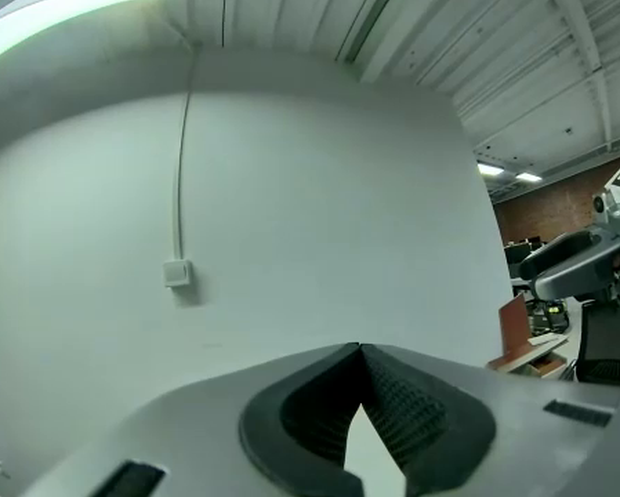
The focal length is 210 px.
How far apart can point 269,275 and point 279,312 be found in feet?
0.477

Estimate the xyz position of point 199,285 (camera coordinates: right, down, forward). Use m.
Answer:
(-0.405, 0.131, 0.749)

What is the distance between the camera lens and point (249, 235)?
2.691 feet

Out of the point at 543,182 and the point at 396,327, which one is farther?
the point at 543,182

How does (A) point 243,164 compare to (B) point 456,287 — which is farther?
(B) point 456,287

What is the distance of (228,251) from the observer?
2.598 feet

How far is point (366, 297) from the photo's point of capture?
876mm

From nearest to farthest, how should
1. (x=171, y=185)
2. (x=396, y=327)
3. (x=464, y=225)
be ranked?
(x=171, y=185), (x=396, y=327), (x=464, y=225)

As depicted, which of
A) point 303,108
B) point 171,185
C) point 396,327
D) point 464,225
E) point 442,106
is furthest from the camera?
point 442,106

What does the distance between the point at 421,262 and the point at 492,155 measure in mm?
3392

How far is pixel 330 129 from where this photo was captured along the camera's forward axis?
99.9 centimetres

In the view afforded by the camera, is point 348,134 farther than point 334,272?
Yes

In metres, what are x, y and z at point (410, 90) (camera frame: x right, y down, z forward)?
(0.728, -1.265, 1.265)

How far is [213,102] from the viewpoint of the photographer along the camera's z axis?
2.892ft

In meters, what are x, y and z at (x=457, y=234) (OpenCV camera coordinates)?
(0.912, -0.091, 1.085)

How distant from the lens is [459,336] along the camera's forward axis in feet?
3.118

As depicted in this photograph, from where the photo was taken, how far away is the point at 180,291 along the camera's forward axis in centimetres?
72.8

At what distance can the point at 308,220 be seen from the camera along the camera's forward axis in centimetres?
88.4

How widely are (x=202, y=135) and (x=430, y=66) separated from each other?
1699 mm

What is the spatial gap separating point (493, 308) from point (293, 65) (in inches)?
81.68

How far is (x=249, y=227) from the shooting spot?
826 mm

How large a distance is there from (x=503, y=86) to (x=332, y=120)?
191.2cm

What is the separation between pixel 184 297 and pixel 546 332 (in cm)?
380.3
